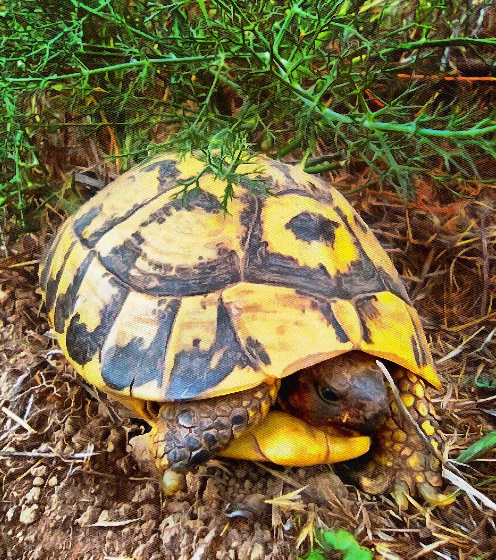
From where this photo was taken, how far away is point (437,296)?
28.5 centimeters.
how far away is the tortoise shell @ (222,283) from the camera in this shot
19.1 centimeters.
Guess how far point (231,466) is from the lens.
21.3 centimeters.
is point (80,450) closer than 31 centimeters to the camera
Yes.
